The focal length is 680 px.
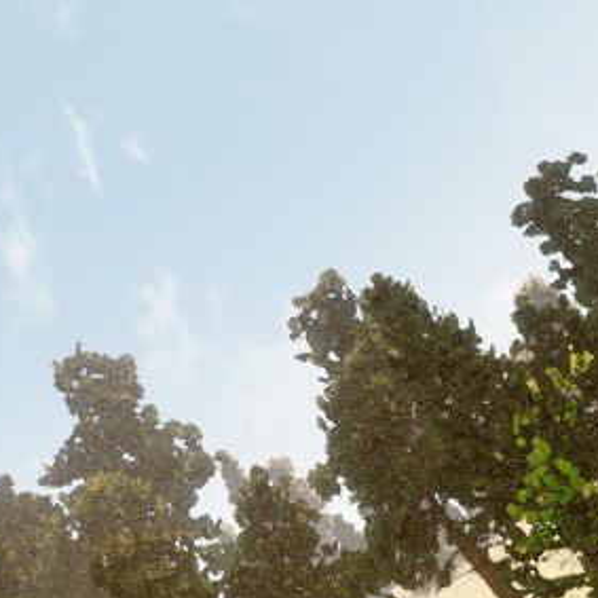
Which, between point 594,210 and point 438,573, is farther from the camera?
point 438,573

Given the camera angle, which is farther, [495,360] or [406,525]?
[495,360]

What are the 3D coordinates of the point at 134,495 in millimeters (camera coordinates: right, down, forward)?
(-14871, 17960, 58560)

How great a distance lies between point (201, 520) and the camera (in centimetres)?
6709

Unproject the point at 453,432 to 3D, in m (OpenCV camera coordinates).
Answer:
(9.38, 8.44, 41.18)

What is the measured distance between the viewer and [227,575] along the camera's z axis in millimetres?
45437

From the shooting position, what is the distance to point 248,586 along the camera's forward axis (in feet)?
154

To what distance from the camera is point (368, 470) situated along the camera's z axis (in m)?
47.7

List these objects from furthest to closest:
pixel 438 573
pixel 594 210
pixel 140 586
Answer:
pixel 438 573 > pixel 140 586 > pixel 594 210

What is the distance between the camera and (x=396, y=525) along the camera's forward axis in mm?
41521

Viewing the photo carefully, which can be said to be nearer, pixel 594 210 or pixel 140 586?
pixel 594 210

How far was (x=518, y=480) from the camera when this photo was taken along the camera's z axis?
43.3 meters

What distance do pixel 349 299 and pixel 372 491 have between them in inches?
879

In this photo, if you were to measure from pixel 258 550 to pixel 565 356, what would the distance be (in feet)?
81.2

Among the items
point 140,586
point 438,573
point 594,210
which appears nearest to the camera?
point 594,210

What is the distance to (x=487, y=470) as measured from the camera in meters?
39.7

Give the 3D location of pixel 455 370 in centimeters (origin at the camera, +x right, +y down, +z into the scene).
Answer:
(1027, 509, 4498)

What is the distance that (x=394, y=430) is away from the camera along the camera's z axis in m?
48.1

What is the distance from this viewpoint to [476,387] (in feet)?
138

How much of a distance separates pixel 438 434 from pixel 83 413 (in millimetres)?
43820

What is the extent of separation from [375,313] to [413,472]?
1214cm

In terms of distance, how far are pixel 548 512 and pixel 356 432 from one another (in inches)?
1397

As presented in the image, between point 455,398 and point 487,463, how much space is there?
7.44 meters
